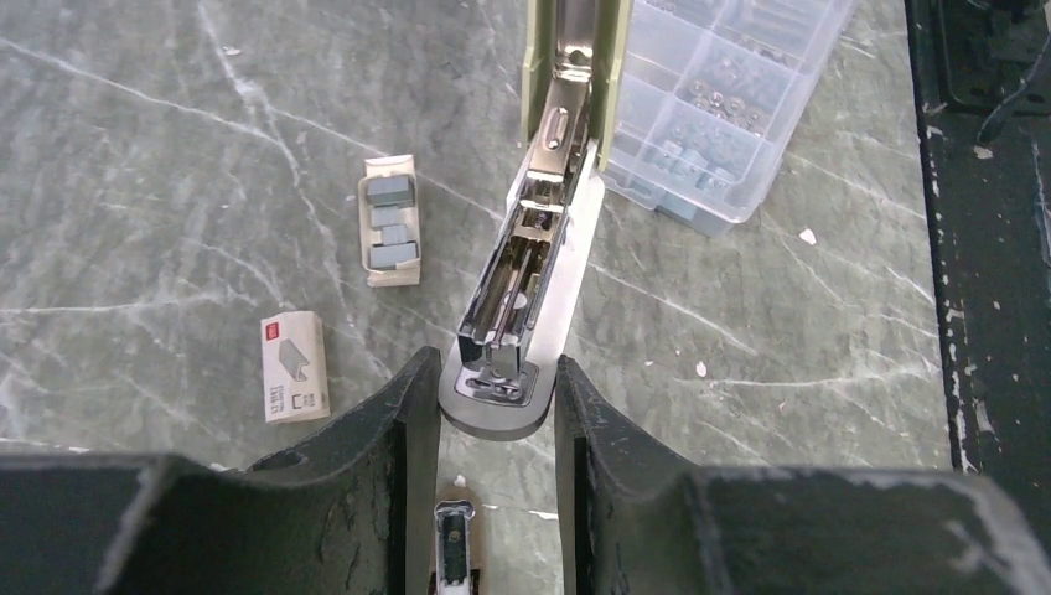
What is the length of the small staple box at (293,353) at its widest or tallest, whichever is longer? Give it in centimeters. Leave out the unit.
5.6
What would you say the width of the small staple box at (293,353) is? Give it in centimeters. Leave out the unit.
3.0
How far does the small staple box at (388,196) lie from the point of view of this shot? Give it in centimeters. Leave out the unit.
30.9
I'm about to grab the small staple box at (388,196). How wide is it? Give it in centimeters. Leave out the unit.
3.4
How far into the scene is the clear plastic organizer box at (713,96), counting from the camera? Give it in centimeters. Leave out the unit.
30.3
